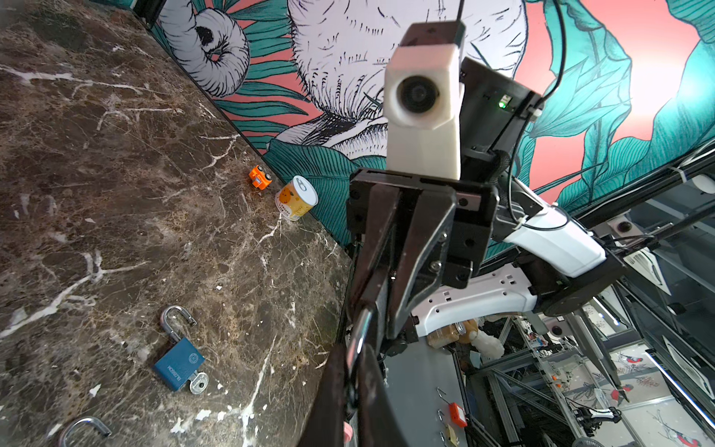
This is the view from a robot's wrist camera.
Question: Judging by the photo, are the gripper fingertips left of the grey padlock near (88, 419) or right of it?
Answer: right

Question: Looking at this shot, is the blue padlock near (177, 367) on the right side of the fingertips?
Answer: no

